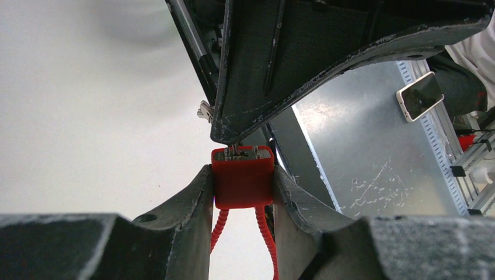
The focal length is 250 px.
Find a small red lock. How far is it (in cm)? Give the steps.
Pixel: (243, 164)
Opposite edges: (242, 146), (245, 208)
Span in the image = √((245 - 242)² + (208 - 146)²) = 62 px
Physical span ≈ 3.4 cm
Depth = focal length × physical span / span in the image = 250 × 3.4 / 62 = 13.7 cm
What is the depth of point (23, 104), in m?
0.298
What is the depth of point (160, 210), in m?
0.083
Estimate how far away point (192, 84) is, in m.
0.390
